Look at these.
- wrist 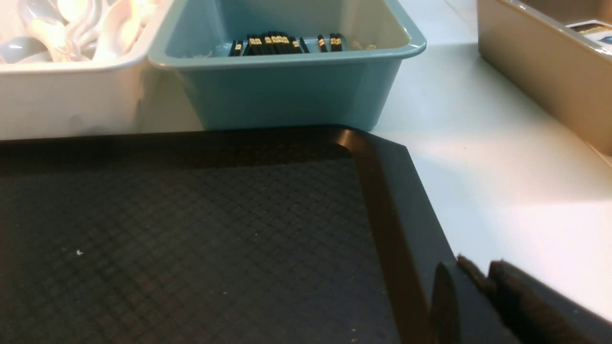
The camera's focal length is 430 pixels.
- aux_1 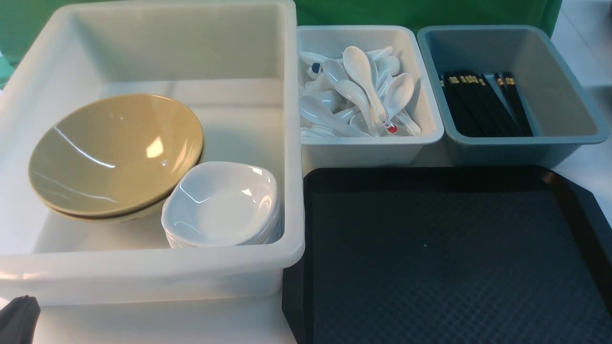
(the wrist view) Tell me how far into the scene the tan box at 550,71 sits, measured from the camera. 43.1cm
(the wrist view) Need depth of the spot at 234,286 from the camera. 28.9cm
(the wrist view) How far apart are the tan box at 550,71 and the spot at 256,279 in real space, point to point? 35.1cm
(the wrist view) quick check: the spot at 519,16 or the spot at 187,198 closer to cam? the spot at 187,198
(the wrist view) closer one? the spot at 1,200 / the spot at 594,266 the spot at 594,266
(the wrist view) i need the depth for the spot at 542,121 45.3cm
